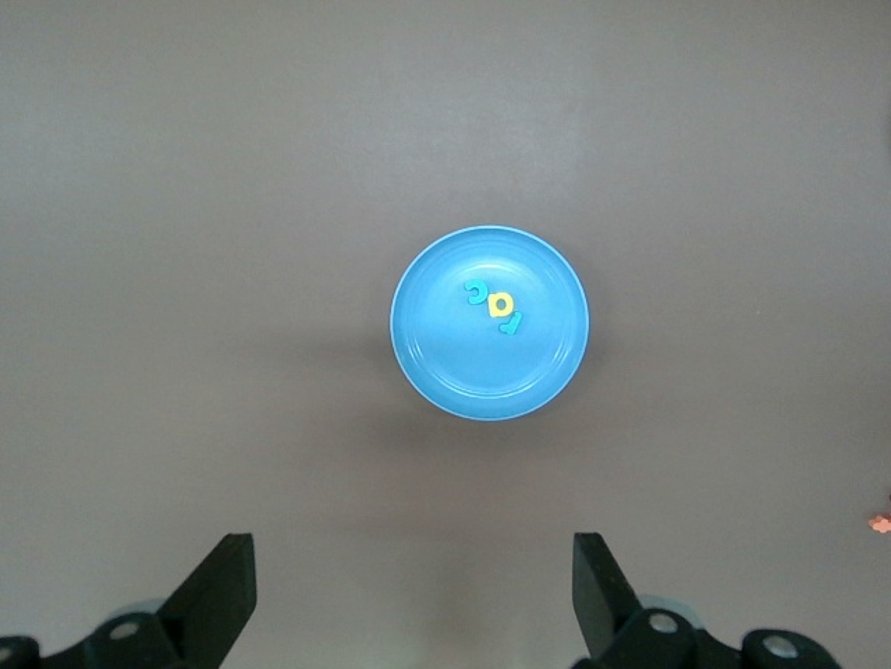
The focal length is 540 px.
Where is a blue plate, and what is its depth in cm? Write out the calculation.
Pixel: (490, 307)
Endpoints: (390, 323), (588, 323)
Size in the image = 588 − 390 = 198 px
Actual size ≈ 19.7 cm
Distance = focal length × actual size ÷ size in the image = 540 × 19.7 ÷ 198 = 53.7 cm
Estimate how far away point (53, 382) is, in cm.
59.5
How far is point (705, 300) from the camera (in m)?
0.548
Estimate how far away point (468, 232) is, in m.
0.523
